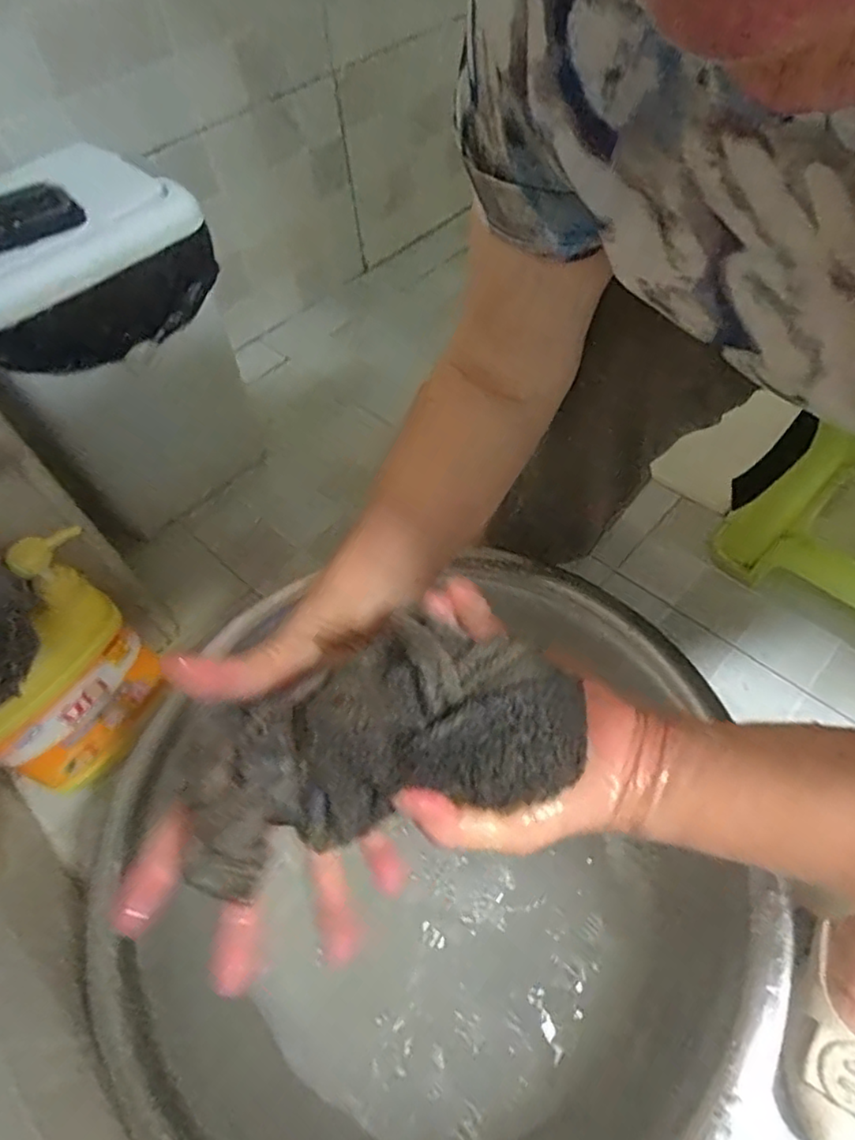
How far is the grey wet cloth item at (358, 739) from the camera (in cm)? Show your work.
Edge pixels: (185, 814), (579, 678)
Real span ≈ 17.6 cm
Span in the image = √((579 − 185)² + (814 − 678)²) = 417 px
Focal length ≈ 620 px
Depth = focal length × real span / span in the image = 620 × 17.6 / 417 = 26.2 cm
